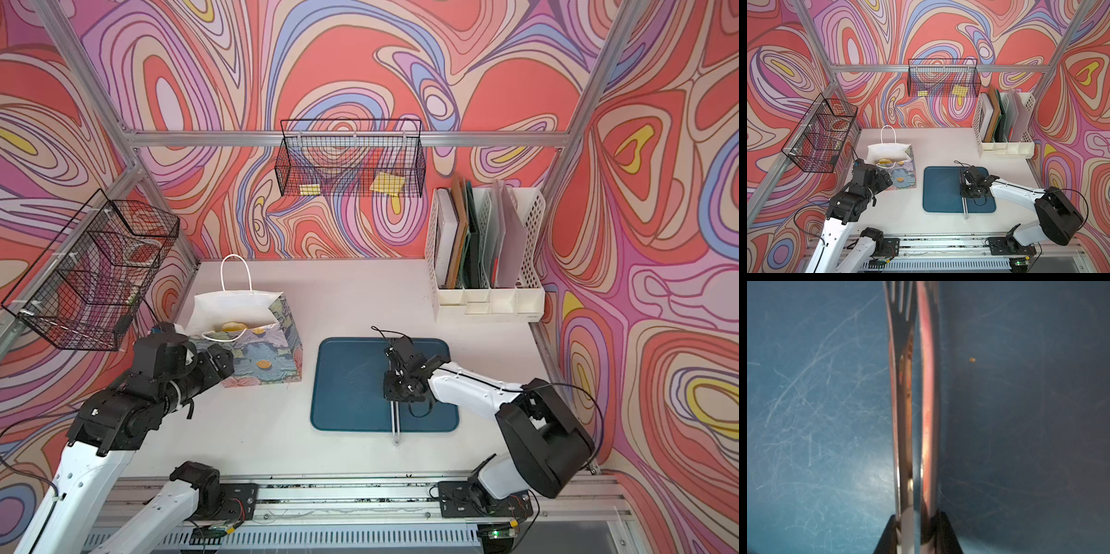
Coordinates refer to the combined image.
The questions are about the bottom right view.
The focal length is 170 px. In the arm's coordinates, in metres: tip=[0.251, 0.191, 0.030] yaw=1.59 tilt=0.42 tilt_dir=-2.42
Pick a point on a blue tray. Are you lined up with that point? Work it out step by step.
Blue tray: pixel (789, 435)
Going straight down, the gripper lands at: (917, 523)
Gap right in the picture ≈ -0.102 m
Gap up in the picture ≈ 0.042 m
Picture right, in the arm's axes = (cos(yaw), sin(yaw)) = (cos(1.59), sin(1.59)) = (-0.019, 1.000)
Picture up, in the arm's axes = (-sin(yaw), cos(yaw)) = (-1.000, -0.019)
Move = gap right × picture right + gap up × picture up = -0.102 × (-0.019, 1.000) + 0.042 × (-1.000, -0.019) = (-0.040, -0.103) m
Target = tip + move = (0.251, 0.191) + (-0.040, -0.103) = (0.211, 0.088) m
Length of the move = √((-0.040)² + (-0.103)²) = 0.110 m
Lined up (within 0.02 m)? 0.110 ≥ 0.02, so no
